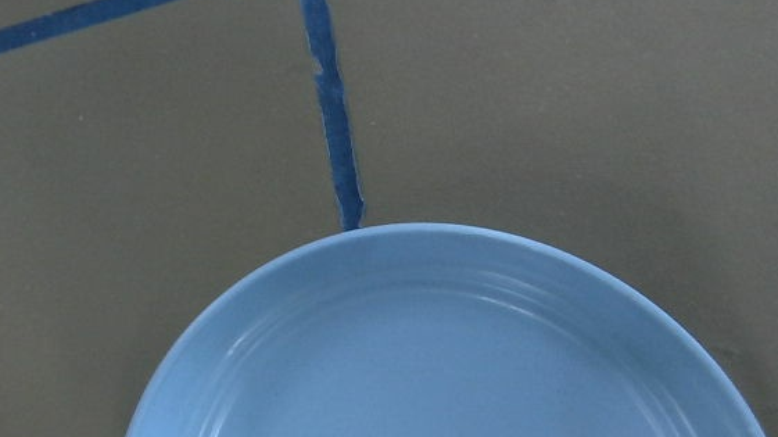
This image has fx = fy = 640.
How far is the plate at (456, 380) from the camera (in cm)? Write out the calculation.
Actual size ≈ 17.7 cm
Edge pixels: (142, 402), (742, 402)
Size in pixels = 742 − 142 = 600 px
Distance from the camera = focal length × actual size / size in pixels = 640 × 17.7 / 600 = 18.9 cm
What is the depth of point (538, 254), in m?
0.186
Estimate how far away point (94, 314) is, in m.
0.244
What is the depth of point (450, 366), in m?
0.209
